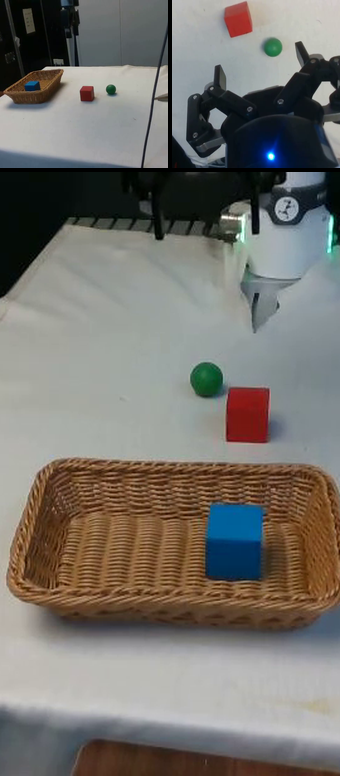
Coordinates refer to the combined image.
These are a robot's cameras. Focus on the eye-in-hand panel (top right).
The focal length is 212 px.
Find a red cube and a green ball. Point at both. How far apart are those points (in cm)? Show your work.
Red cube: at (238, 23), depth ≈ 43.8 cm
Green ball: at (272, 46), depth ≈ 49.0 cm
Gap across the image ≈ 8.8 cm
Depth gap = 49.0 - 43.8 = 5.2 cm
Straight-line distance = sqrt(gap across the image^2 + depth gap^2) = sqrt(8.8^2 + 5.2^2) = 10.2 cm
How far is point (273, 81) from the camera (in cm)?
60.7
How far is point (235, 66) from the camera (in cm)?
57.5
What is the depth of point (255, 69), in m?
0.580
